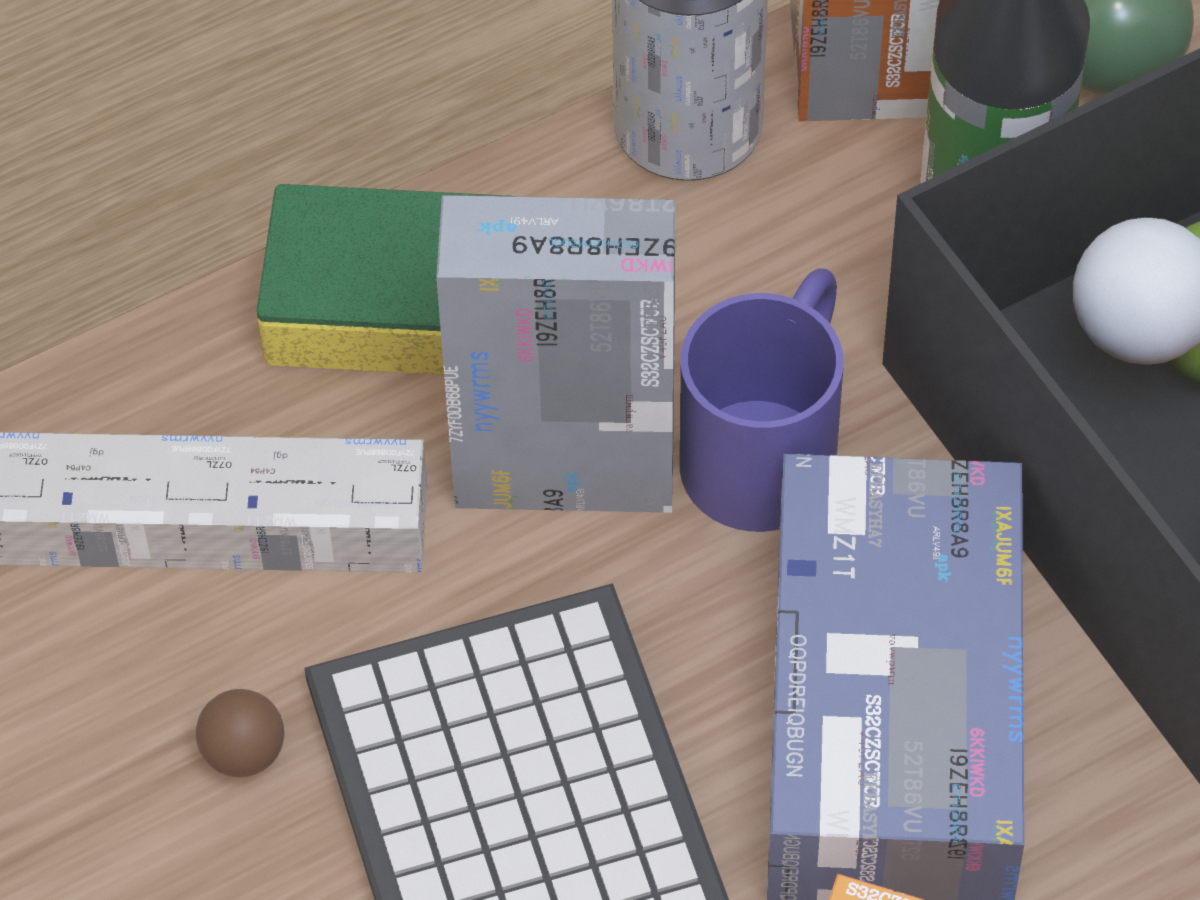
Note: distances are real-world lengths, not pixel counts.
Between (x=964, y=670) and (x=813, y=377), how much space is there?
163 millimetres

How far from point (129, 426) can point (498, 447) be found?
17.1 cm

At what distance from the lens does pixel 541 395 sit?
1532 mm

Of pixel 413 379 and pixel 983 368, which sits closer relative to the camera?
pixel 983 368

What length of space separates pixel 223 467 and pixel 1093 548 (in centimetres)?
35.3

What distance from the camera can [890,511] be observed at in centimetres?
153.1

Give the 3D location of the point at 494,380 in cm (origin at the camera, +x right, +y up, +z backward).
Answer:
(-4.2, 2.7, -152.4)

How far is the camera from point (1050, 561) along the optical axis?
156.9cm

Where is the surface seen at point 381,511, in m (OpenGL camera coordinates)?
(-0.088, -0.025, -1.563)

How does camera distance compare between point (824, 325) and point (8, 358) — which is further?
point (8, 358)

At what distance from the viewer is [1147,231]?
5.058ft

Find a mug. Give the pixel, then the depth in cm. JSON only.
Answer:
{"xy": [758, 382], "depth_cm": 161.7}

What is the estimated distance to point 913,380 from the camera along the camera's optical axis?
161.8cm

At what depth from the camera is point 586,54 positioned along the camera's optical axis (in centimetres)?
270.0

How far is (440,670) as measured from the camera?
5.067 ft

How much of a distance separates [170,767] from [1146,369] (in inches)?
17.48

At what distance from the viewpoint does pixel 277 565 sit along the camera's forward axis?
1.587 m
